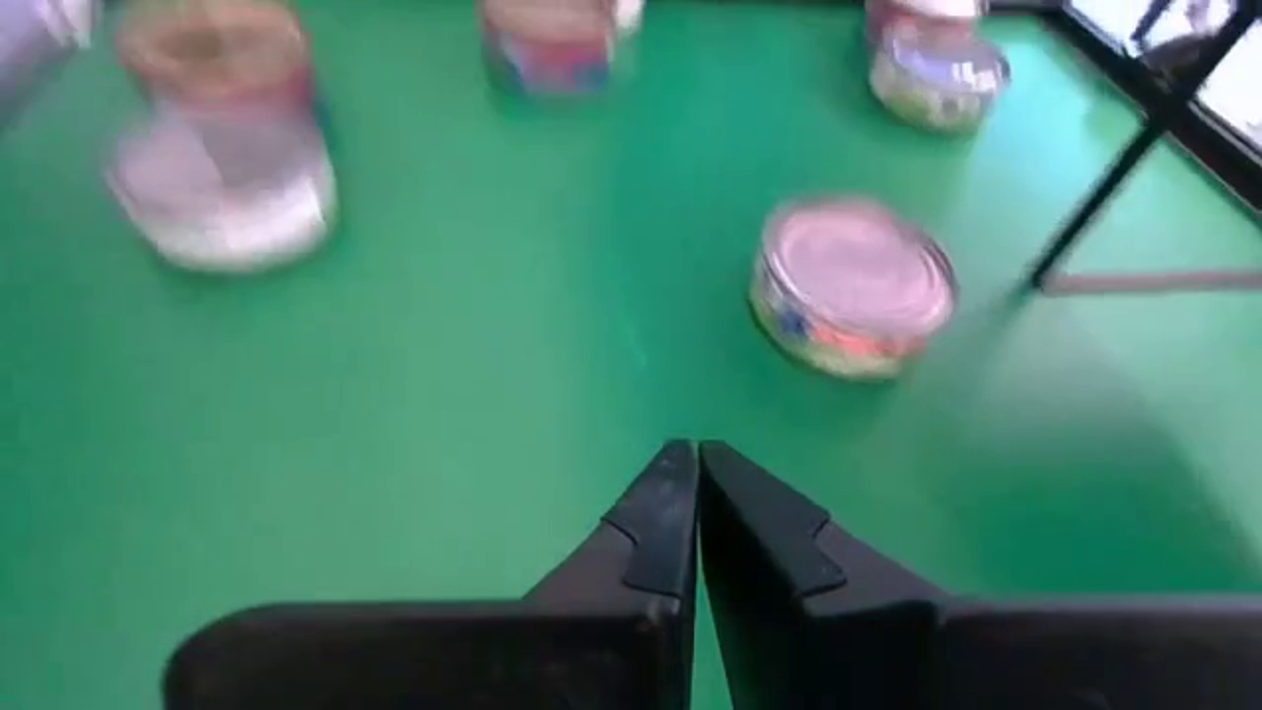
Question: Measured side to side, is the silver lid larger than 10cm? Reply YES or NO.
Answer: NO

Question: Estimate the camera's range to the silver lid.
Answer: ~27.5cm

